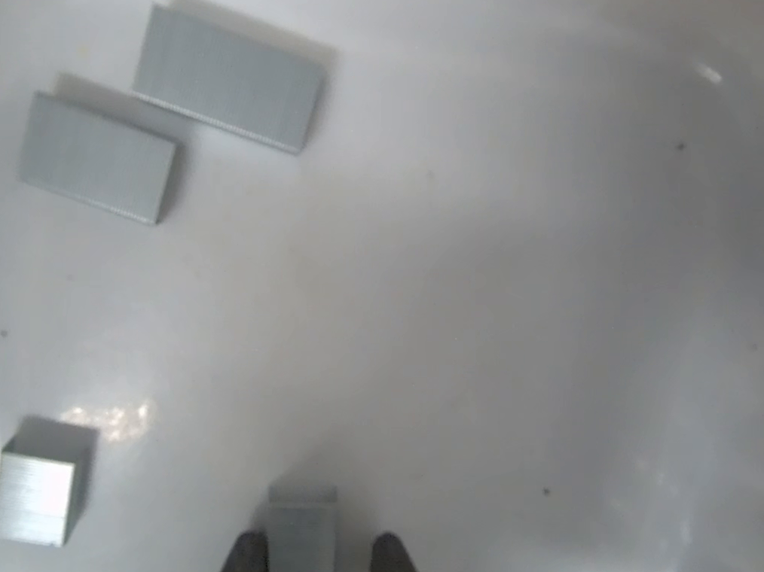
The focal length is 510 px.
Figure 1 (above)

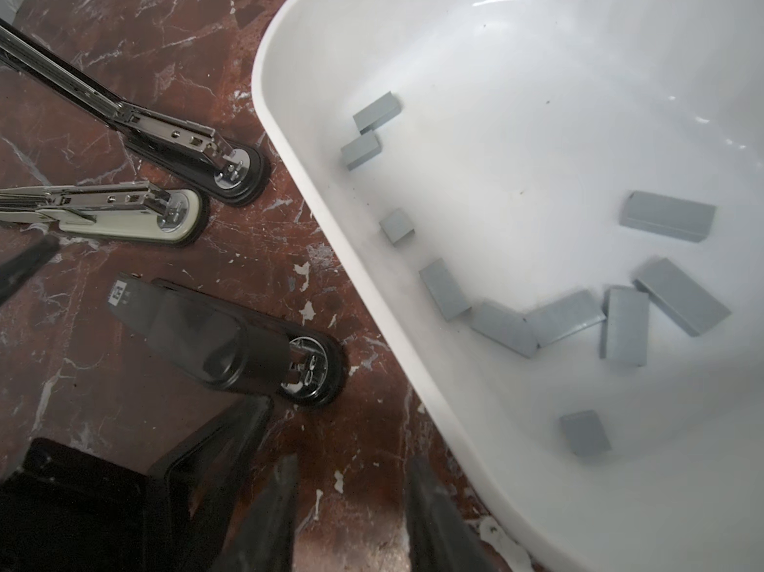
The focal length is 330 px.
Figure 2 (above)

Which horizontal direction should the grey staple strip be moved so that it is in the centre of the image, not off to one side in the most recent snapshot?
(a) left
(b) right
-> a
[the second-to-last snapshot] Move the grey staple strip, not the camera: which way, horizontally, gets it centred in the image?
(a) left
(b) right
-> b
